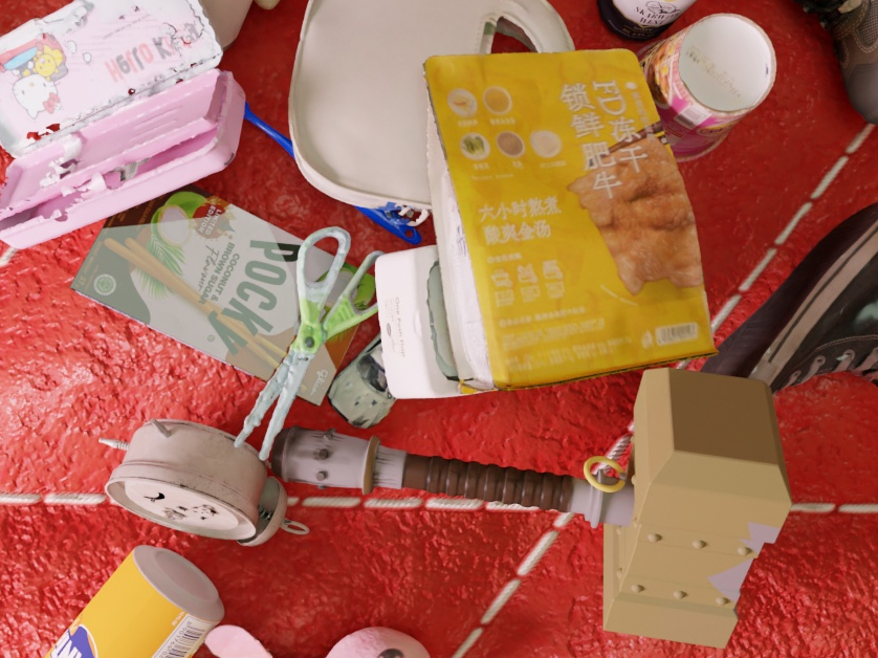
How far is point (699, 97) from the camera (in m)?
0.644
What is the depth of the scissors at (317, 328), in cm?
66.3
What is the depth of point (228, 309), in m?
0.667
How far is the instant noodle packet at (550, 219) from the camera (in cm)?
64.1
